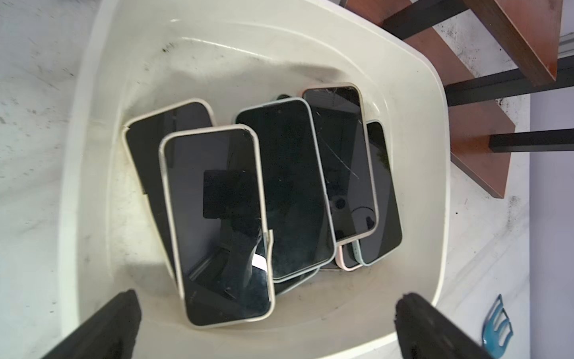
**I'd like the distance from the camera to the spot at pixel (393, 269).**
0.351 m

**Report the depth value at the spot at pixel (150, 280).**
0.230 m

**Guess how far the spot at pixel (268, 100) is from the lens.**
0.282 m

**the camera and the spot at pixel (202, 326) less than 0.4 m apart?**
Yes

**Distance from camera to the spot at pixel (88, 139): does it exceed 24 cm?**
No

